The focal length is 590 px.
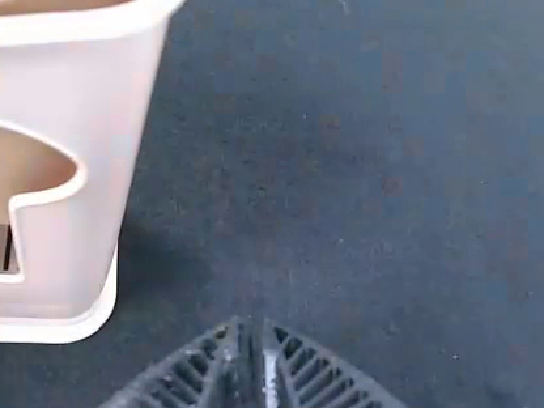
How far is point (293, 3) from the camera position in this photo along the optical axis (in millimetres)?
345

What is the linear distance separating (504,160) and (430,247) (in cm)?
8.4

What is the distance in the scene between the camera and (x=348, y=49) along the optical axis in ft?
1.129

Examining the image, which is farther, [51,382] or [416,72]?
[416,72]

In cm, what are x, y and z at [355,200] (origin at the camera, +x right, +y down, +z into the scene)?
(4.1, -0.2, 29.4)

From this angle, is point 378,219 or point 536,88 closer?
point 378,219

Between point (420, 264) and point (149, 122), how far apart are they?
5.74 inches

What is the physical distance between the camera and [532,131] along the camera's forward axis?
358 mm

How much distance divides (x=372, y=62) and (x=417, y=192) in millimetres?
86

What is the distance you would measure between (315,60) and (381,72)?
4.1cm

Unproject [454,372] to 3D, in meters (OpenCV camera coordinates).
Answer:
(0.084, 0.077, 0.268)

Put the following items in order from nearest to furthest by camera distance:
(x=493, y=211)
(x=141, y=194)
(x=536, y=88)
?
1. (x=141, y=194)
2. (x=493, y=211)
3. (x=536, y=88)

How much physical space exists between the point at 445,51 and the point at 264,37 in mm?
121

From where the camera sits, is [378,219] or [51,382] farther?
[378,219]

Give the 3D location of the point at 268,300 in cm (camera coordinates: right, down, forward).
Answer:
(-0.1, 4.1, 25.4)

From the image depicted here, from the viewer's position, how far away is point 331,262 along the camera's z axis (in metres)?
0.273

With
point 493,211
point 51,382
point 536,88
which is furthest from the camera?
point 536,88

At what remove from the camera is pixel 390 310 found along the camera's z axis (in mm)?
272

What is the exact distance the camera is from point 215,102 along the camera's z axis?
29.2 centimetres

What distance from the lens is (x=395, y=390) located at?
255 mm

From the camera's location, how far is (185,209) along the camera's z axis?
260mm

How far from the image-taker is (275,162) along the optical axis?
28.8 cm

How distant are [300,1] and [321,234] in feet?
0.488
